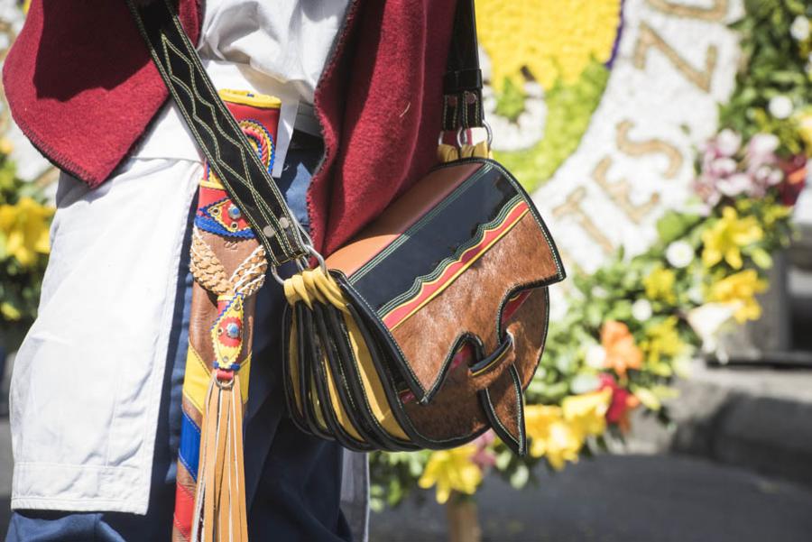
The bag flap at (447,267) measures 22.0cm across.
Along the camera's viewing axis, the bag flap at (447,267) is 174.6cm out.
